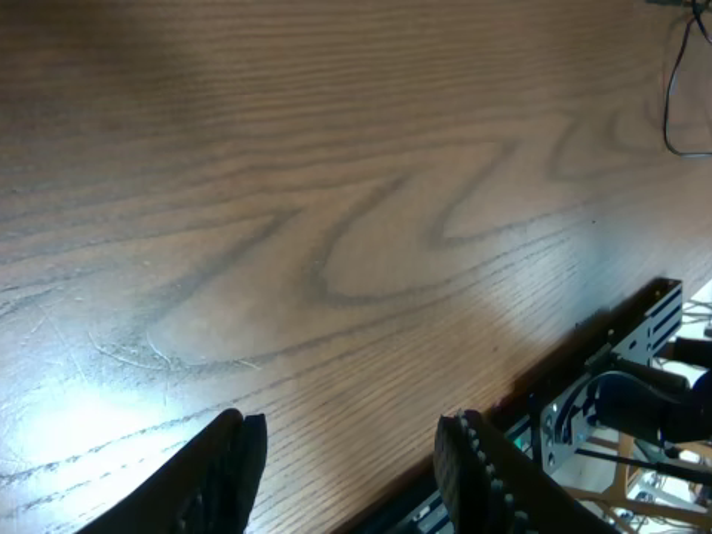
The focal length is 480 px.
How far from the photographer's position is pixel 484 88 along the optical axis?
12.75 inches

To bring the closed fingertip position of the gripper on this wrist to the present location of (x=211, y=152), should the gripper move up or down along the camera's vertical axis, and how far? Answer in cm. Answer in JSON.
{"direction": "up", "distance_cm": 8.6}

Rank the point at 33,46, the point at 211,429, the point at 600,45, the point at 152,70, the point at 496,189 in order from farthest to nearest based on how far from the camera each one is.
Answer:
the point at 600,45
the point at 496,189
the point at 152,70
the point at 33,46
the point at 211,429

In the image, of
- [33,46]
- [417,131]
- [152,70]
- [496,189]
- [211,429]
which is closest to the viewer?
[211,429]

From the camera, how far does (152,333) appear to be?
0.211 metres

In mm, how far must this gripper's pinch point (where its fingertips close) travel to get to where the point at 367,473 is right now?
233

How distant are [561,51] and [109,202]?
34.5cm

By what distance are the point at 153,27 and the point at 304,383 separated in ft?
0.607

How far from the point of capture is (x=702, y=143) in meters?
0.576

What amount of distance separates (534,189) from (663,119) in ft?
0.784

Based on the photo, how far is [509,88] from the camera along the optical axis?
33.9cm

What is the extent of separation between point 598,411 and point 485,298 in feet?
0.532

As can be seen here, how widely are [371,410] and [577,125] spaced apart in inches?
11.36

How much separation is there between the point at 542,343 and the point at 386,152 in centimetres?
23.7

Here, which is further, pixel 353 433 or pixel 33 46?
pixel 353 433

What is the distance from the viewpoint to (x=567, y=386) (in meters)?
0.394

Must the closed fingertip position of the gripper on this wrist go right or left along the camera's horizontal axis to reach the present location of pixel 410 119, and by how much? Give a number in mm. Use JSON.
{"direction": "right", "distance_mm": 34}

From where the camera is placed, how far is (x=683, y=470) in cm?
36.7

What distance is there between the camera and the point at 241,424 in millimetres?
91

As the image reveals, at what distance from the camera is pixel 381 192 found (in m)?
0.281

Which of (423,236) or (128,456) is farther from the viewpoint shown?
(423,236)

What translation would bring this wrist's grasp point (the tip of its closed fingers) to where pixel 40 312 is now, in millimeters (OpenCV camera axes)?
(-120, -16, 88)

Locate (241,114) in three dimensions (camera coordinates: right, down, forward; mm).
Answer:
(-53, -70, 222)

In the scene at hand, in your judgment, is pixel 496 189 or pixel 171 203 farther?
pixel 496 189

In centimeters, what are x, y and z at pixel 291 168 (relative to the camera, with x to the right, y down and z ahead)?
(-3.3, -5.0, 24.2)

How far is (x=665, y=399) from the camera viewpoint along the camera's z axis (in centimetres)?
37.7

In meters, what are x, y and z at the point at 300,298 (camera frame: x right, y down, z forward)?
(-0.030, 0.017, 0.256)
